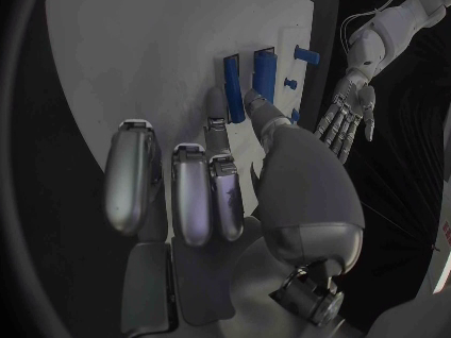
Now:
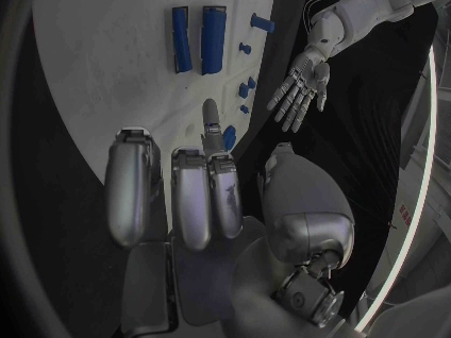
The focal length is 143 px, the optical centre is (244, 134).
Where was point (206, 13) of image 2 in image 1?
[257, 58]
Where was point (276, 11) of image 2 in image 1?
[314, 37]
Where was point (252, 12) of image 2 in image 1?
[295, 44]
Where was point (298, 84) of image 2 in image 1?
[342, 111]
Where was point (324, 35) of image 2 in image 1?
[367, 57]
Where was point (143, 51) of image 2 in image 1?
[193, 105]
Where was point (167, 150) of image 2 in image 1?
hidden
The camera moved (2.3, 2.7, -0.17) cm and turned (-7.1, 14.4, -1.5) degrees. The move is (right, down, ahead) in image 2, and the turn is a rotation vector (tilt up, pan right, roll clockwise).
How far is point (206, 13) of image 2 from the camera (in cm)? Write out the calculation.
Match in image 1: (257, 58)
Lens distortion: too large to triangulate
Depth ≈ 13.4 cm
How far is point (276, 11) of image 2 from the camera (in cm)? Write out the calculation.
Match in image 1: (314, 37)
Lens distortion: too large to triangulate
Depth ≈ 33.3 cm
